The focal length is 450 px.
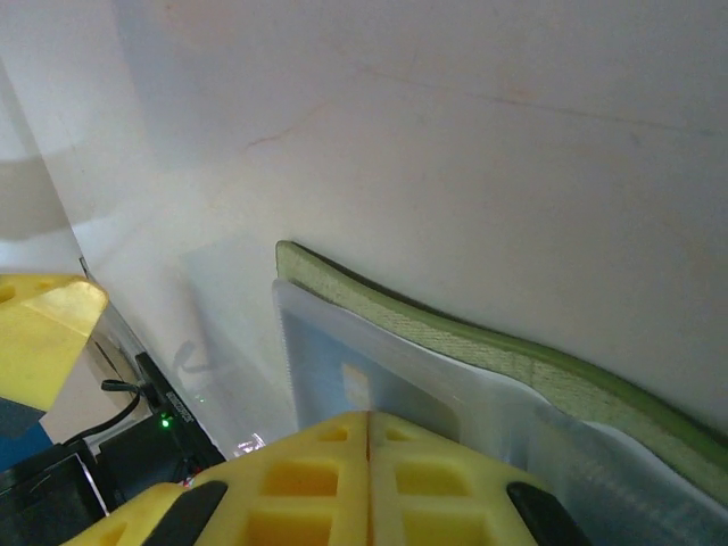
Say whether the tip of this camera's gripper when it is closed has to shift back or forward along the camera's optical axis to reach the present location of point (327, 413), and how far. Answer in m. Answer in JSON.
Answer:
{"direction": "forward", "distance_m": 0.040}

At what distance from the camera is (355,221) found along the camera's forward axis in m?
0.093

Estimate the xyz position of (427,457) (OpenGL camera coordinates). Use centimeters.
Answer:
(1.1, -3.0, -7.2)

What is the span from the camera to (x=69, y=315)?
0.566 ft

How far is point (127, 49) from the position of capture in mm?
157

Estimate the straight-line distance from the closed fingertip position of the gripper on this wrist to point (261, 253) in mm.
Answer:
66

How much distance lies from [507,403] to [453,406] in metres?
0.014

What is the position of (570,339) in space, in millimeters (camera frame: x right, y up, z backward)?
(30, -10, -64)

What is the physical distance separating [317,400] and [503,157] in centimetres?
9.8

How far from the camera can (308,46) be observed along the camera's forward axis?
8.3 cm

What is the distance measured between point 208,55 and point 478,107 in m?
0.082

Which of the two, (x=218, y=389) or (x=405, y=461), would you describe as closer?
(x=405, y=461)

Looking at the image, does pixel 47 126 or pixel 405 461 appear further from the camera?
pixel 47 126

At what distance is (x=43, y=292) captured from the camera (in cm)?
16.3

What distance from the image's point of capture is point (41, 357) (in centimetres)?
17.4

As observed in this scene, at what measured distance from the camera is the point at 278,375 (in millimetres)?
167

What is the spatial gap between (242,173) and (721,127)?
107 millimetres

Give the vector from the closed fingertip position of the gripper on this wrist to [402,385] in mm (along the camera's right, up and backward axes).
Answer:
(7, 10, -2)

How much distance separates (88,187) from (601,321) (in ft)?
1.210

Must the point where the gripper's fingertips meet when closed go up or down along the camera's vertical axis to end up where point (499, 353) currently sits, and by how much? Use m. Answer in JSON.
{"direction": "up", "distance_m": 0.021}

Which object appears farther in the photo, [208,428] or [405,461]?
[208,428]

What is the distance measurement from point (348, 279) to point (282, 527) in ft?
0.172

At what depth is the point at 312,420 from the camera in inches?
5.73

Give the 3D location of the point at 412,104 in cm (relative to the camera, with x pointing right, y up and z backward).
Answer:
(0.8, 2.6, -7.0)

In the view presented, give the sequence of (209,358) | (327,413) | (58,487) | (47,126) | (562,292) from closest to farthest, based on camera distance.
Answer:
(562,292) → (327,413) → (209,358) → (58,487) → (47,126)

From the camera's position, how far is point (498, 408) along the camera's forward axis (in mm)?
76

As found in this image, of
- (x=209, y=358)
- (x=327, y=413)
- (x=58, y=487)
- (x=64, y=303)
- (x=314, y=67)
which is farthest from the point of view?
(x=58, y=487)
